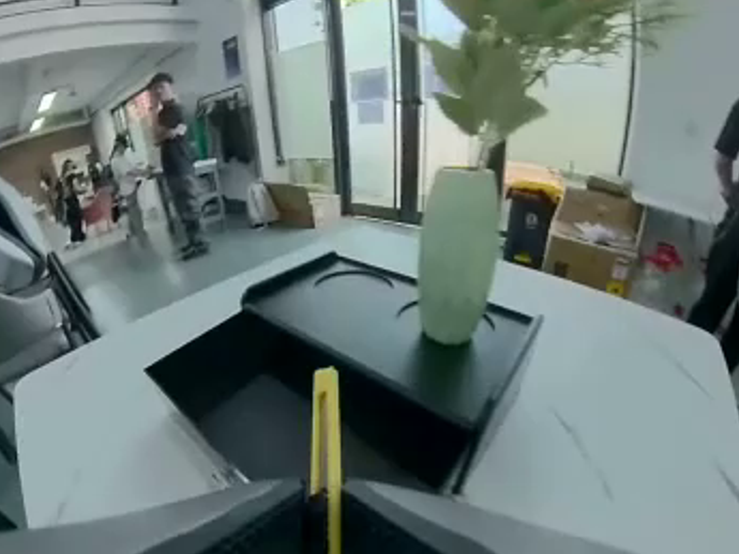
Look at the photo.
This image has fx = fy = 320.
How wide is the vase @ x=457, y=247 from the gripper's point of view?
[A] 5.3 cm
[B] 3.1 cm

[A] 5.3 cm

